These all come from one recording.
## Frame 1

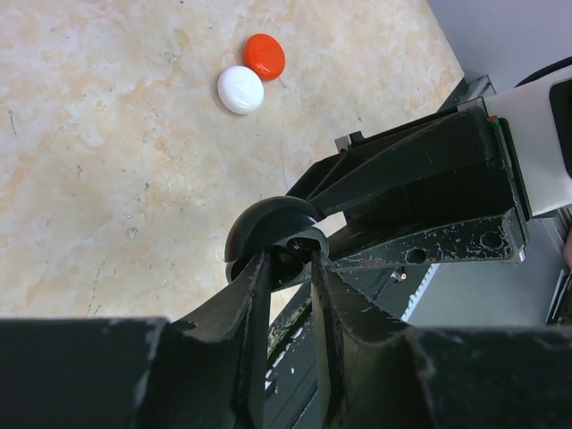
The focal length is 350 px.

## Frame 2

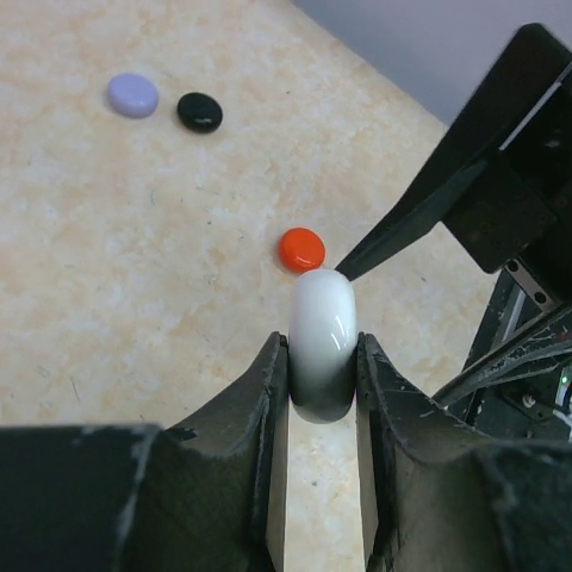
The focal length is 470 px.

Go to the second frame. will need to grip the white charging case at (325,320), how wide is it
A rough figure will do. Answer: The true width of the white charging case at (325,320) is 2 cm.
